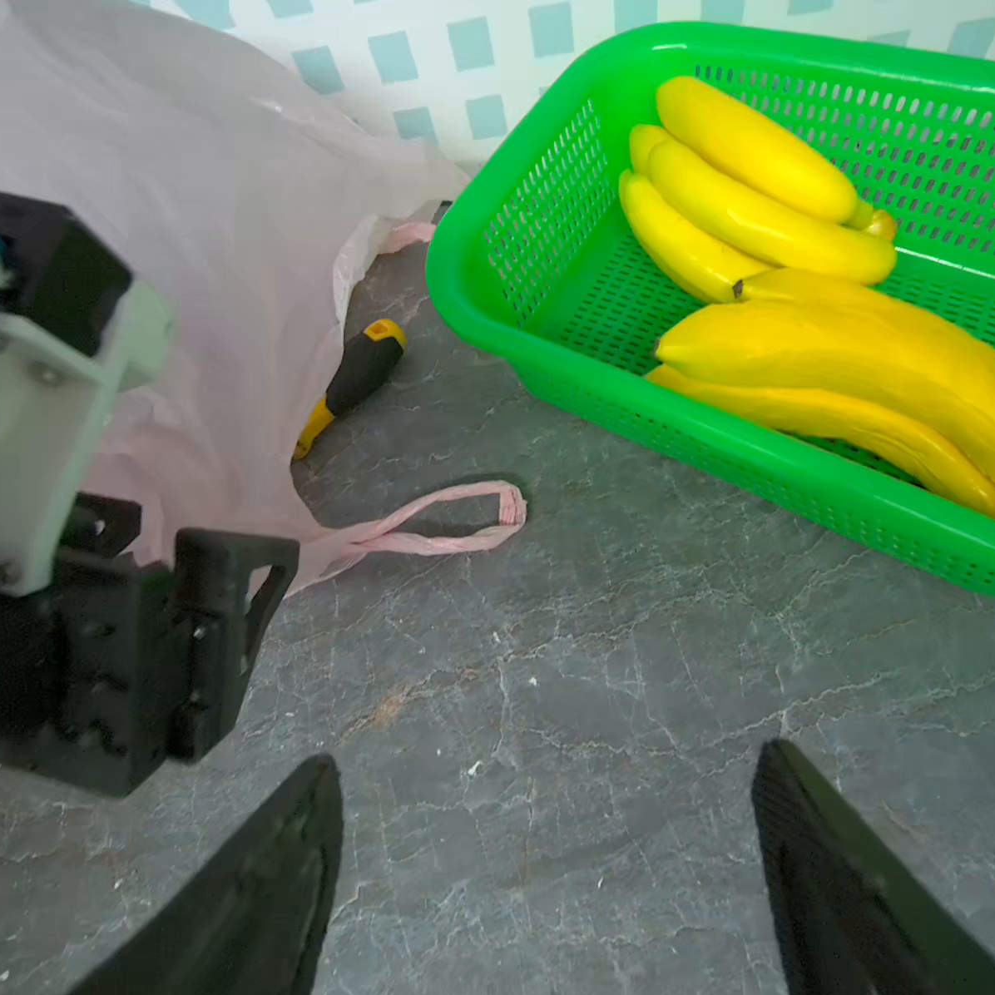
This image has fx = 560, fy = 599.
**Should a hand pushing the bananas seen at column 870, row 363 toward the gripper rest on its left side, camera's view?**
no

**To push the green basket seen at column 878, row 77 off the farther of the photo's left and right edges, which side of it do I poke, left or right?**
right

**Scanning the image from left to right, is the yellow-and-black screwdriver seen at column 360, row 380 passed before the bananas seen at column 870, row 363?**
yes

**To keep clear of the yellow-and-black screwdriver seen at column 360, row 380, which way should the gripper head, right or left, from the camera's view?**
right

